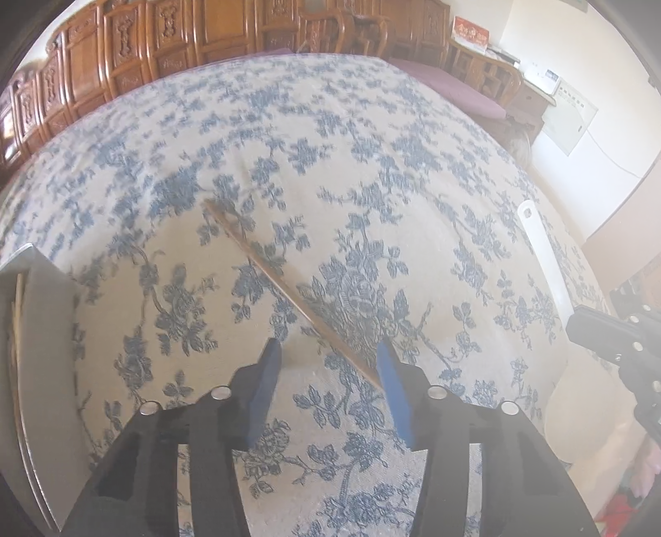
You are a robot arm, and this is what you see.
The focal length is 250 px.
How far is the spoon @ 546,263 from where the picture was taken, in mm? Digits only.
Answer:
107
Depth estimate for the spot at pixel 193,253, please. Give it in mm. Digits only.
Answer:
148
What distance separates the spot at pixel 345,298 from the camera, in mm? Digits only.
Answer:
145
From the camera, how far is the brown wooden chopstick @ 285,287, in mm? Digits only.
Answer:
144
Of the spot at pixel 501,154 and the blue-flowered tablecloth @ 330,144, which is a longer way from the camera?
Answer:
spot at pixel 501,154
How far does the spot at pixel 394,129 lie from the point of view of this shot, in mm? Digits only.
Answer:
246
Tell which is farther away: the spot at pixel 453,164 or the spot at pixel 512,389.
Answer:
spot at pixel 453,164
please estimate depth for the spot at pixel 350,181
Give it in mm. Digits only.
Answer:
192
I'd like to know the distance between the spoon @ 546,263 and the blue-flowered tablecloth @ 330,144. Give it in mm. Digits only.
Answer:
202
